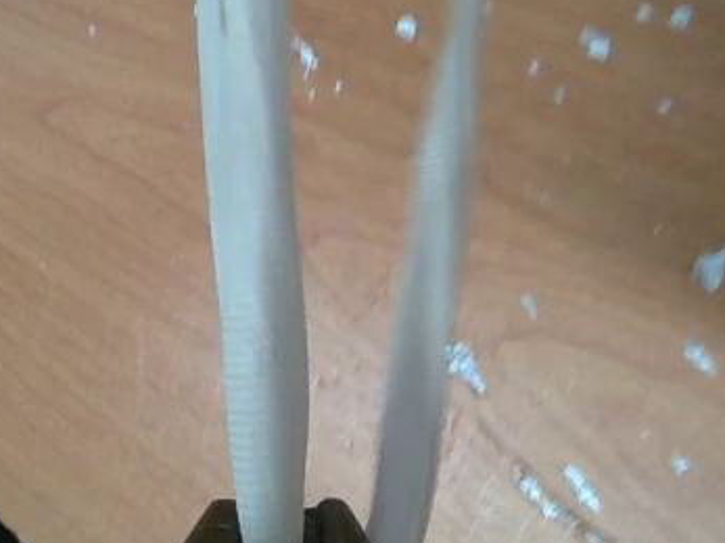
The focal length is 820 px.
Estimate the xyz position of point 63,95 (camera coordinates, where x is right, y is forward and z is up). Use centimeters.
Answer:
(-8.6, 22.8, 5.1)

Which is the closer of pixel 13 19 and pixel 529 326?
pixel 529 326

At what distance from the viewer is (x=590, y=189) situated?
6.65 inches

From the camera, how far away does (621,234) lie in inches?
6.58

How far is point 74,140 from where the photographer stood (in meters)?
0.23

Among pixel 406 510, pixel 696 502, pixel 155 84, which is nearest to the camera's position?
pixel 696 502

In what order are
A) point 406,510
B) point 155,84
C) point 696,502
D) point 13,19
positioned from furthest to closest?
point 13,19
point 155,84
point 406,510
point 696,502

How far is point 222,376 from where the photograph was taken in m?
0.21

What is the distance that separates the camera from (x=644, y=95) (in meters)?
0.16

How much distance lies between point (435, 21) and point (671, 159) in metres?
0.06

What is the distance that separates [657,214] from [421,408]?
64mm

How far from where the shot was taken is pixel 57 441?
0.783 ft

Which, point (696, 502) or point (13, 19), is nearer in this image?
point (696, 502)

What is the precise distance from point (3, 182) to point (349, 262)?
121mm

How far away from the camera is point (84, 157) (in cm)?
22.6

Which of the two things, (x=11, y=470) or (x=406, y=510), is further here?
(x=11, y=470)

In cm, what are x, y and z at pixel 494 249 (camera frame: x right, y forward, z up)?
(2.7, 17.8, 0.5)

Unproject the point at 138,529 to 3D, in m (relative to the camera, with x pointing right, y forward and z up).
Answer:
(-0.063, 0.227, -0.073)

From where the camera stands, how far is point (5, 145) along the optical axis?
9.45 inches

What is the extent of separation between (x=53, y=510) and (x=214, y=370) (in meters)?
0.08

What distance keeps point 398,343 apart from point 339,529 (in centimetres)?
11.1

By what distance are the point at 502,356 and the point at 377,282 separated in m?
0.03

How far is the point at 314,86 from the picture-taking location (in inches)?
7.59
